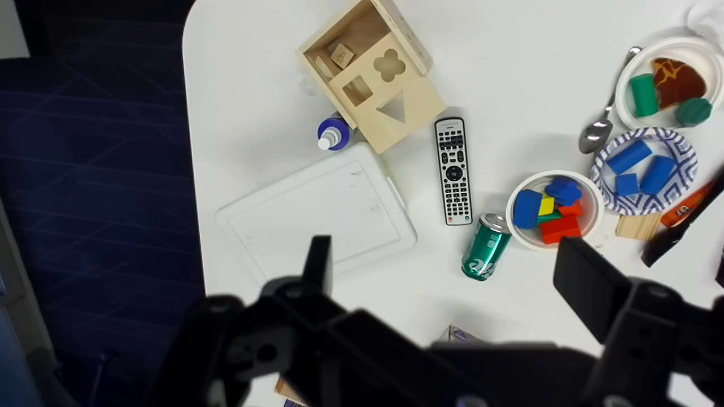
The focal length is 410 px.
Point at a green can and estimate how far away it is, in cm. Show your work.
Location: (485, 249)
Endpoints: (473, 278), (500, 215)
Size in pixels = sqrt((500 - 473)^2 + (278 - 215)^2) = 69 px
True size: about 12.9 cm
Distance = focal length * true size / size in pixels = 410 * 12.9 / 69 = 76.7 cm
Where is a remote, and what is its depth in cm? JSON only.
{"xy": [453, 169], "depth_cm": 76.6}
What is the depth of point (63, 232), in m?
1.97
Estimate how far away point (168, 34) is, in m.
1.50
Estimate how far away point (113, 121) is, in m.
1.68
